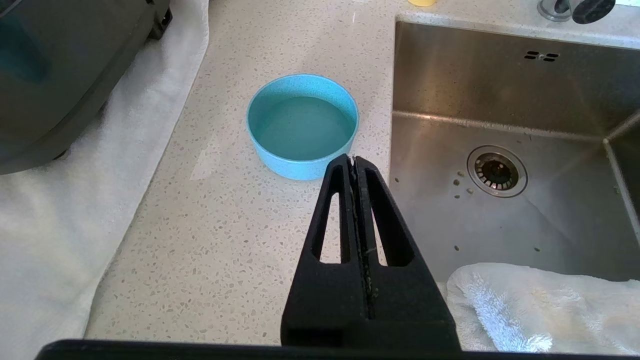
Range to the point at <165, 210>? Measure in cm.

32.6 centimetres.

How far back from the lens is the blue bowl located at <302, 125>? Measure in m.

About 0.366 metres.

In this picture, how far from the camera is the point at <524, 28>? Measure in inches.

17.9 inches, roughly.

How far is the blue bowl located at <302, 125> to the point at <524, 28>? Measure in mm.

Roughly 354 millimetres in a straight line.

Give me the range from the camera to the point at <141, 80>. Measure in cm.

The camera is 39.7 centimetres from the point at <141, 80>.

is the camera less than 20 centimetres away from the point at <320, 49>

No

